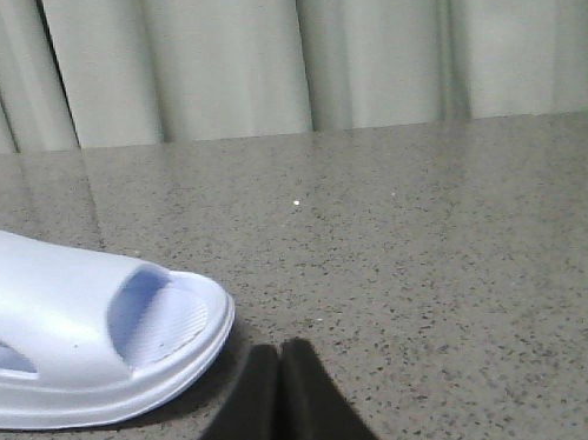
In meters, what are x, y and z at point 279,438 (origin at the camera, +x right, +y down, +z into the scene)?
(-0.002, 0.033, 0.086)

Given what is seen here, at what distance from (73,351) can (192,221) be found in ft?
0.68

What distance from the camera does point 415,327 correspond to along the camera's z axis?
27.5 centimetres

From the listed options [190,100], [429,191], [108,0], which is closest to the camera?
[429,191]

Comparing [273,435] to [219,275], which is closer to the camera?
[273,435]

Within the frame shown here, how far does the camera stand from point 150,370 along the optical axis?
223 millimetres

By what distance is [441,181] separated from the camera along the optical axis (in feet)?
1.48

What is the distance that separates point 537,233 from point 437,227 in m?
0.06

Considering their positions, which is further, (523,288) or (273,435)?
(523,288)

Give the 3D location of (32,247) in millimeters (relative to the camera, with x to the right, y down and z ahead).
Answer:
(-126, 13, 277)

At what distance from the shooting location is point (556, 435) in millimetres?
208

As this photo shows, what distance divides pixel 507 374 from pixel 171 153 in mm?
440

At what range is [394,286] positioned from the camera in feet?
1.02

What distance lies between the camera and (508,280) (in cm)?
30.7

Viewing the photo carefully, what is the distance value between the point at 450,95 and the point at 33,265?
1.604 feet

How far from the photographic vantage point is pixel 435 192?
0.43 m

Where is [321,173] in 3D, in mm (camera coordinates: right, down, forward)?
(23, -40, 497)

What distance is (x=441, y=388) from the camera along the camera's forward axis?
235mm

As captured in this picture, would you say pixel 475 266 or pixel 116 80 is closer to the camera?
pixel 475 266

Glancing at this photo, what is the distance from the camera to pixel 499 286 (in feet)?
0.99

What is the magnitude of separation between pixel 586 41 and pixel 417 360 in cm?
47.6

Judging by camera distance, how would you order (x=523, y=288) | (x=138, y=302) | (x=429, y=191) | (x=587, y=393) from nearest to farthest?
(x=587, y=393), (x=138, y=302), (x=523, y=288), (x=429, y=191)

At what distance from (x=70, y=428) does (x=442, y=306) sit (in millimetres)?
179
